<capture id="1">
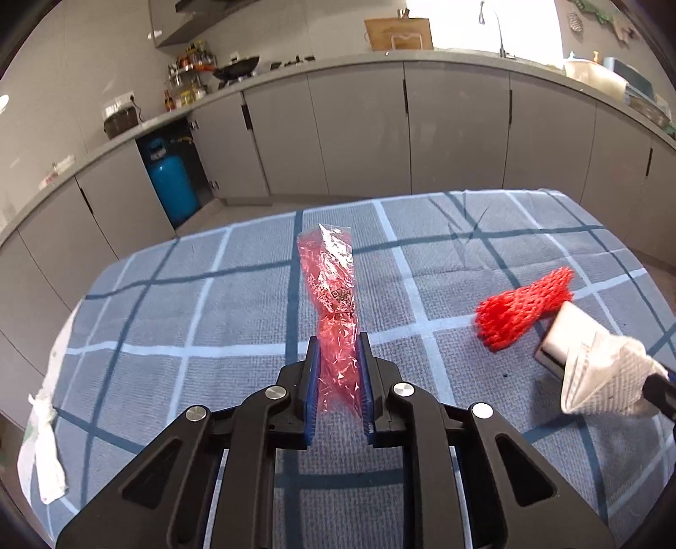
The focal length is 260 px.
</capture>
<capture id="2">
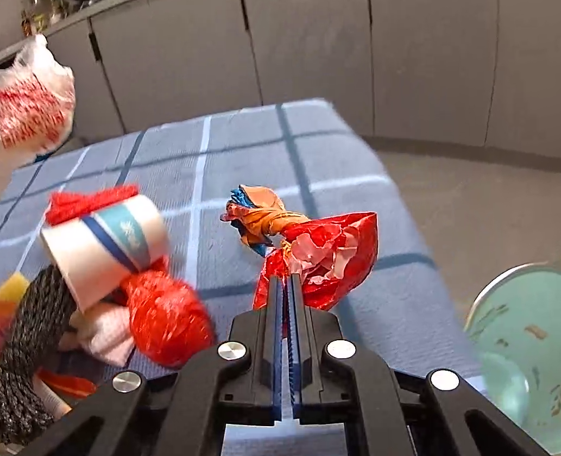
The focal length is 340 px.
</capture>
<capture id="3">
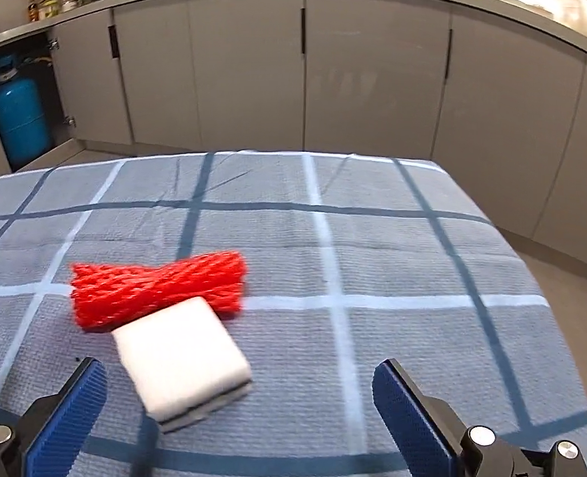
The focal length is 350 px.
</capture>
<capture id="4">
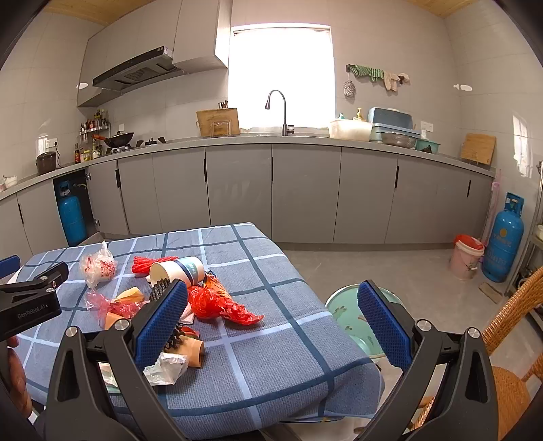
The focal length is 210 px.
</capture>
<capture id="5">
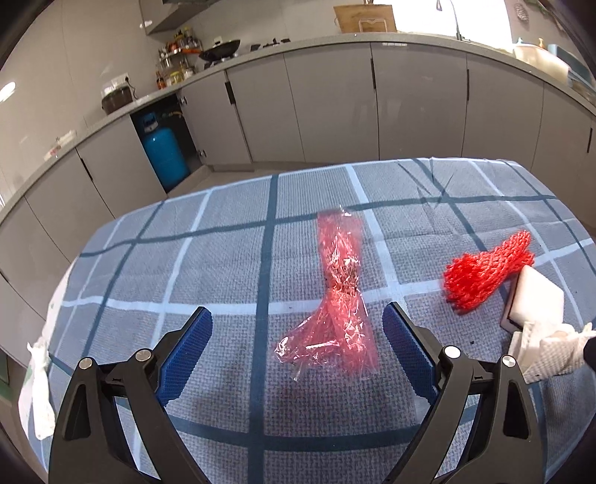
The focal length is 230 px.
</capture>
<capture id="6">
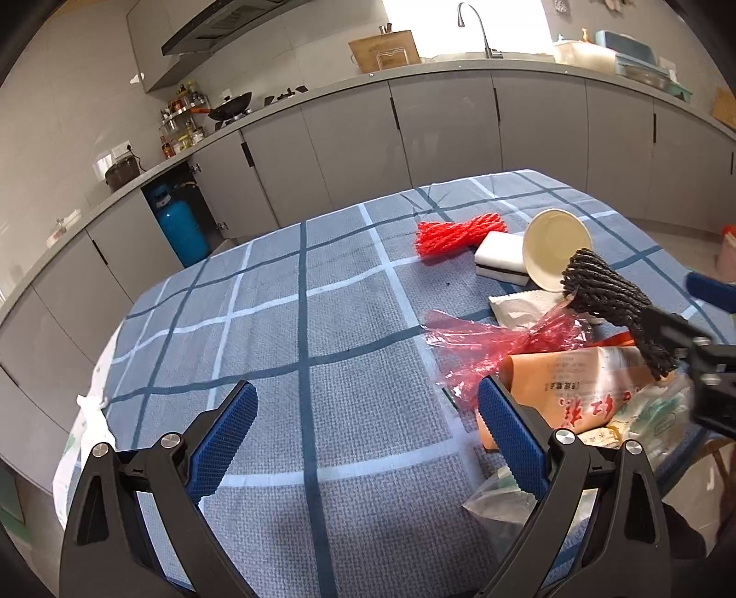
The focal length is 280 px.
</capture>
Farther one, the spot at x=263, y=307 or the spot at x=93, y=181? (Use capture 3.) the spot at x=93, y=181
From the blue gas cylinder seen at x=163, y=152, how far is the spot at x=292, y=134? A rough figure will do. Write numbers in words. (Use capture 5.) thirty-seven inches
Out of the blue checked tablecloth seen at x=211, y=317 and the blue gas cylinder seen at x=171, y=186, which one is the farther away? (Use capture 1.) the blue gas cylinder
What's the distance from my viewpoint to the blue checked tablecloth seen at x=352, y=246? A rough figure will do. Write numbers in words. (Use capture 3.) eleven inches
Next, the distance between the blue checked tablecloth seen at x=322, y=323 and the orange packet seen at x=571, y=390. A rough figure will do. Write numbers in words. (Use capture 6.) nine inches
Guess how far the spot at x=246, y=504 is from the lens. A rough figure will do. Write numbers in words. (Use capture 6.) six inches
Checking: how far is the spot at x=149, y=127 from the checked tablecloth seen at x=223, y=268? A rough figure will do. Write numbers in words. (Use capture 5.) sixty-five inches
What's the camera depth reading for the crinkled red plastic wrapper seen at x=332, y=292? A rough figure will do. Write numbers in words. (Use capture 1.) six inches
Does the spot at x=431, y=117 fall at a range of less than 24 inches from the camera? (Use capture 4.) no
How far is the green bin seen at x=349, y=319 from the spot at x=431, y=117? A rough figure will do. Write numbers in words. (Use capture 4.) eighty-five inches
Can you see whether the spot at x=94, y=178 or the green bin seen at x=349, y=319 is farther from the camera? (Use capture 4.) the spot at x=94, y=178
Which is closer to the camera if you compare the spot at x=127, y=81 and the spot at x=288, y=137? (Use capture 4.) the spot at x=288, y=137
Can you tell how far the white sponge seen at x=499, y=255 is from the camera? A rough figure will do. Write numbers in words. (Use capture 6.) ten inches
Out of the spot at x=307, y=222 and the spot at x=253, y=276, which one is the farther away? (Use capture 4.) the spot at x=307, y=222
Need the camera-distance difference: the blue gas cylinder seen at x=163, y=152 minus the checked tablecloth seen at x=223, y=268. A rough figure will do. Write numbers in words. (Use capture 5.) forty-five inches
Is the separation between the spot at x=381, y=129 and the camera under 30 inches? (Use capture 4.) no
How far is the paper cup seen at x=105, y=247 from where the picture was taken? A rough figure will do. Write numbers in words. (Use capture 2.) eight inches
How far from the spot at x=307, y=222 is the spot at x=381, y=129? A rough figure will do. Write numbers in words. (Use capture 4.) thirty-five inches
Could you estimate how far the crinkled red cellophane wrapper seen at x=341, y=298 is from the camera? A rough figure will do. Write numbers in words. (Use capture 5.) six inches
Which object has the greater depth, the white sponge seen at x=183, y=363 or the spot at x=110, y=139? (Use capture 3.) the spot at x=110, y=139
